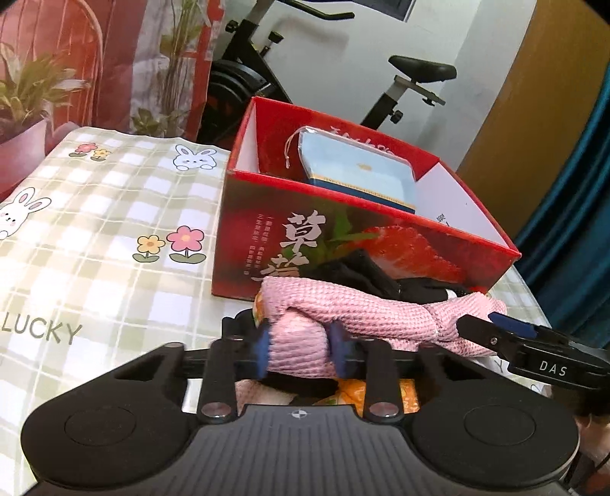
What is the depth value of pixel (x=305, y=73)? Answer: About 42.6 inches
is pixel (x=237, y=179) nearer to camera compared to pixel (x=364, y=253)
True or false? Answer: True
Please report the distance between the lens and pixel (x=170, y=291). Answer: About 9.5 inches
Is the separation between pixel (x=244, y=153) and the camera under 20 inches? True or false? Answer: True
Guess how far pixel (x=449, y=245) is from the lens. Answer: About 8.8 inches
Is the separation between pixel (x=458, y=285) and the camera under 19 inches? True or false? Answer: True
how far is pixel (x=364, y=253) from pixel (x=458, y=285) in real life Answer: About 5.0 inches
